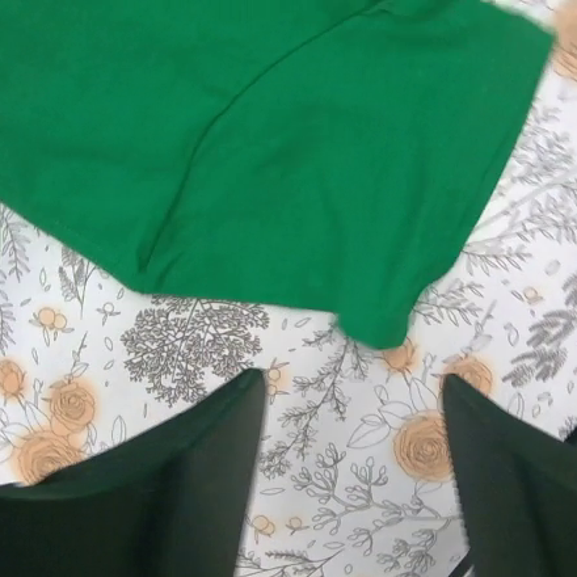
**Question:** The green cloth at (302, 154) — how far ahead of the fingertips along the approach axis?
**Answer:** approximately 5.6 inches

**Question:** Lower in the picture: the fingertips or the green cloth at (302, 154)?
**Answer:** the fingertips

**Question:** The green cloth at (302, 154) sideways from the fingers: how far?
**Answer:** left: 1.0 inches

